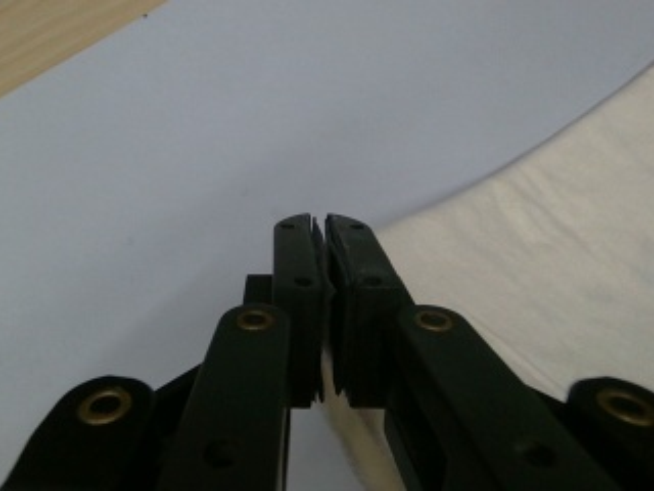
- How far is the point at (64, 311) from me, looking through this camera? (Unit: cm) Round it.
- 17 cm
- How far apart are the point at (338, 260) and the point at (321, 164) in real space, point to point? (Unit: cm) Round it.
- 12 cm
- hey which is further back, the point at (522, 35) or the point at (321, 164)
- the point at (522, 35)
